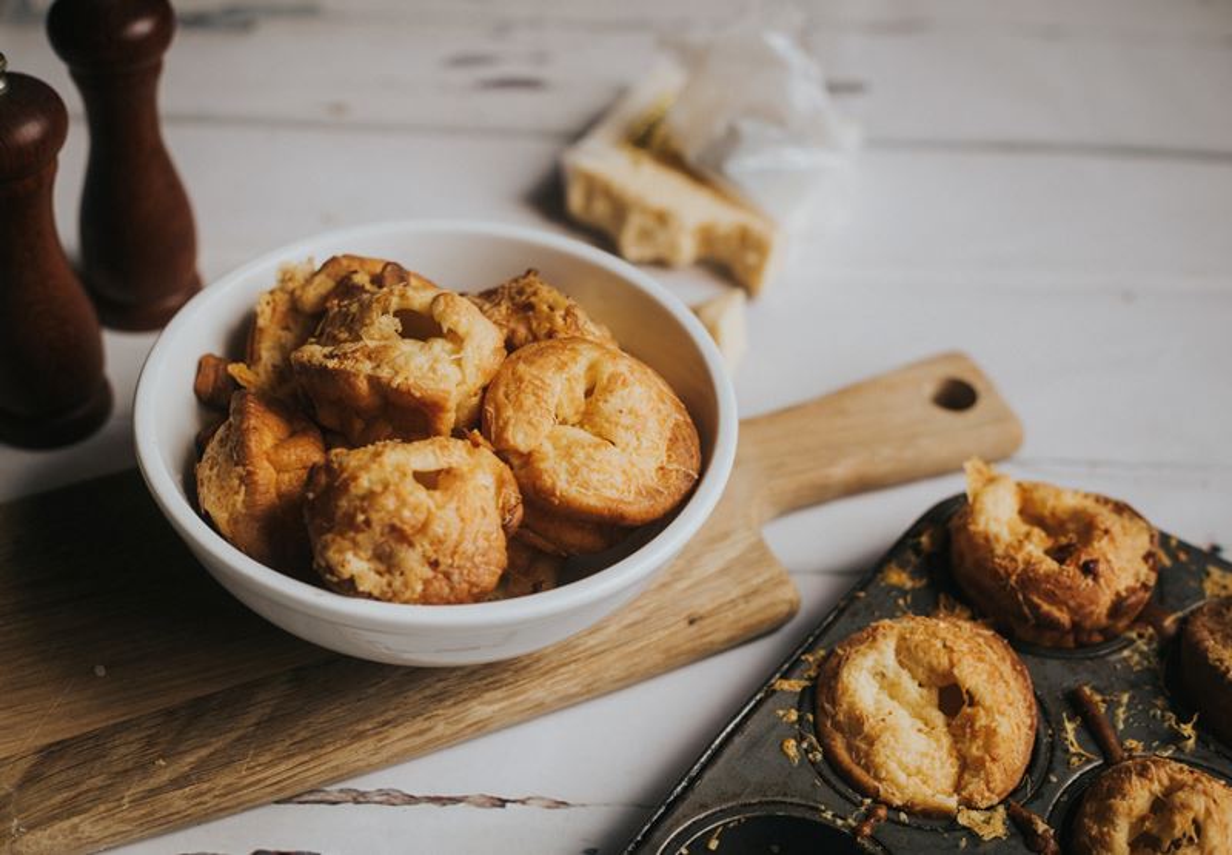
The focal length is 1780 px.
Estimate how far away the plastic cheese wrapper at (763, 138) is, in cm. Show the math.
Edges: (779, 28), (779, 221)
Real span: about 9.1 cm
Apparent span = 221 - 28 = 193 px
Distance = focal length * real span / apparent span = 1780 * 9.1 / 193 = 83.9 cm
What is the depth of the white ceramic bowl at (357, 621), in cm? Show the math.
Edges: (133, 444), (736, 444)
Real span: about 20.1 cm
Apparent span = 736 - 133 = 603 px
Distance = focal length * real span / apparent span = 1780 * 20.1 / 603 = 59.3 cm
